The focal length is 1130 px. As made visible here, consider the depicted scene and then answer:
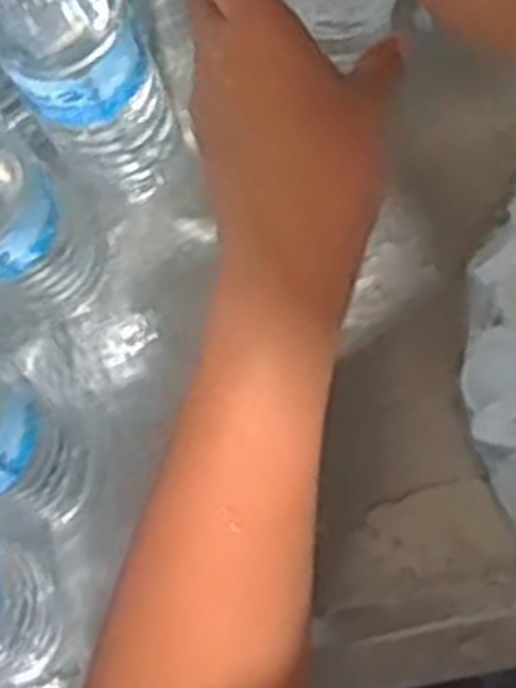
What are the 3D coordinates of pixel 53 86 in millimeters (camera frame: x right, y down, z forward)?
(-87, -109, 472)

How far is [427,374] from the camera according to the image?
0.677 metres

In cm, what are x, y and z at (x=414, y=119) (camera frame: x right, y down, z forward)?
(8.5, -12.1, 59.9)

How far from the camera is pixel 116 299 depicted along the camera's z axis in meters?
0.589

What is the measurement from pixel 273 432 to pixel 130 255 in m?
0.247

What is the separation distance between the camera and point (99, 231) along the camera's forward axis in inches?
23.09

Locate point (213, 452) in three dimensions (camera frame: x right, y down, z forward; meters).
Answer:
(-0.014, 0.034, 0.373)

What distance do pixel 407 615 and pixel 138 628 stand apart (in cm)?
20.3

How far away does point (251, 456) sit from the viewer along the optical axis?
0.368m

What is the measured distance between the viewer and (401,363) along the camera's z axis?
0.678 m

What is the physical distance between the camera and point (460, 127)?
59.4cm

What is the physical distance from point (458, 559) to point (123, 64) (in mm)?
279

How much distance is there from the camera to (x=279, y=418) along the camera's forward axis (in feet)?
1.211

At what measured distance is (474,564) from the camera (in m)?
0.546

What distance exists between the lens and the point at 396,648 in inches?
21.29

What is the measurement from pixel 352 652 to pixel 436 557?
59 mm

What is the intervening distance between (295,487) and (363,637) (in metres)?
0.198
